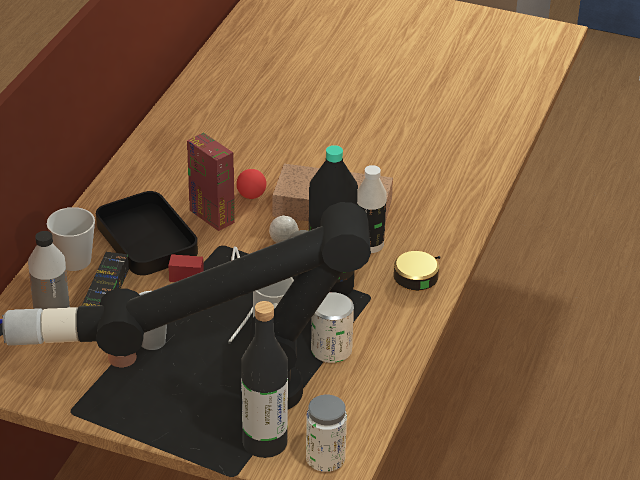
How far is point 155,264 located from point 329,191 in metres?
0.40

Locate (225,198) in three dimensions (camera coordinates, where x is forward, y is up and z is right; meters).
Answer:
(3.265, 0.081, -0.184)

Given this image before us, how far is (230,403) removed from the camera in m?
2.92

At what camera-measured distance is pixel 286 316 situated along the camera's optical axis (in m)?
2.80

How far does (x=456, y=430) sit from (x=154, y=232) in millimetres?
977

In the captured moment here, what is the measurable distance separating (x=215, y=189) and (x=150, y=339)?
0.38 meters

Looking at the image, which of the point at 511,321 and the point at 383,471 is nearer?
the point at 383,471

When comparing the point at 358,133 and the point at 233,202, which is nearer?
the point at 233,202

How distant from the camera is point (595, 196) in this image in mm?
4586

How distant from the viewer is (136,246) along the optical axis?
3253 mm

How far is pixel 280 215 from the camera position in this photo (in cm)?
333.3

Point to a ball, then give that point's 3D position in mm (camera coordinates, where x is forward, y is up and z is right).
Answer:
(282, 228), at (3232, 22, -72)

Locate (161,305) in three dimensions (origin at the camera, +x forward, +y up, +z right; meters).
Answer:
(2.773, -0.108, -0.262)

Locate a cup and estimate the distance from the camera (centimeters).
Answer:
(73, 235), 313.0 centimeters

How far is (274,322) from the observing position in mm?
2818

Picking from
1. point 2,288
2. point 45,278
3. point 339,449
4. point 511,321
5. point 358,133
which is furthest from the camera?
point 511,321

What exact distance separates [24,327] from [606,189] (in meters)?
2.24

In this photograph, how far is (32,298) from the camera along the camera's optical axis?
3.06 meters

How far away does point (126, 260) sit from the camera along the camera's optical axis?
3.17m
